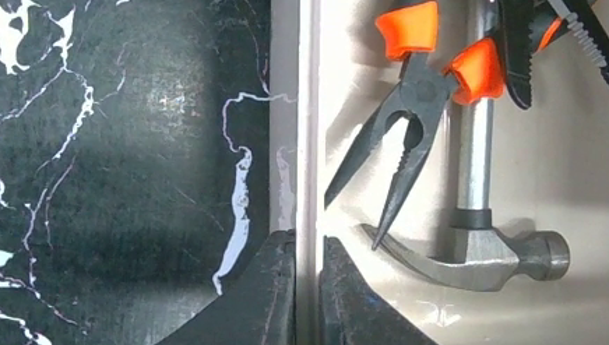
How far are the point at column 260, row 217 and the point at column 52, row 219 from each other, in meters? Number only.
0.073
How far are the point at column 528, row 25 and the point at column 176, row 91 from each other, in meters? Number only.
0.130
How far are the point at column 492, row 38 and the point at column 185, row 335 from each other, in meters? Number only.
0.177
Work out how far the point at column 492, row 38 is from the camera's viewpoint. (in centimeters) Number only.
22.2
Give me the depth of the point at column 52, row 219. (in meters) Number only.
0.209
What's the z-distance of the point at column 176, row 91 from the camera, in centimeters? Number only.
21.8
